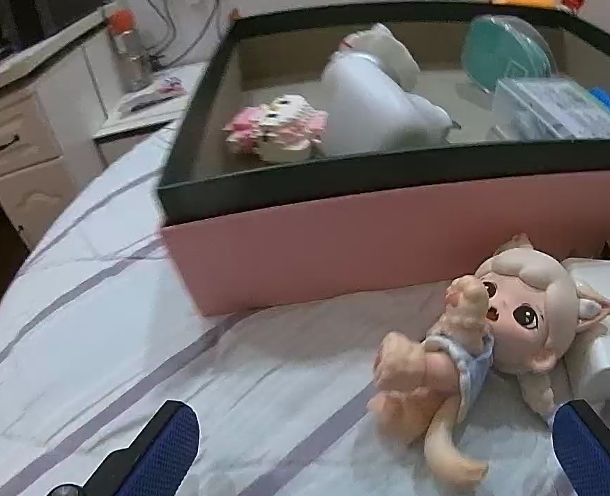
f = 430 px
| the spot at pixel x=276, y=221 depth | 13.9cm |
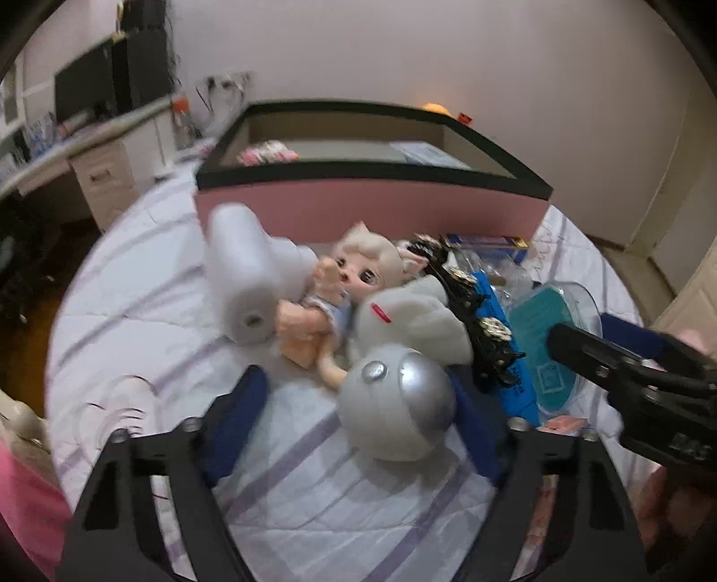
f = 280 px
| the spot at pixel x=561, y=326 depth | 9.8cm |
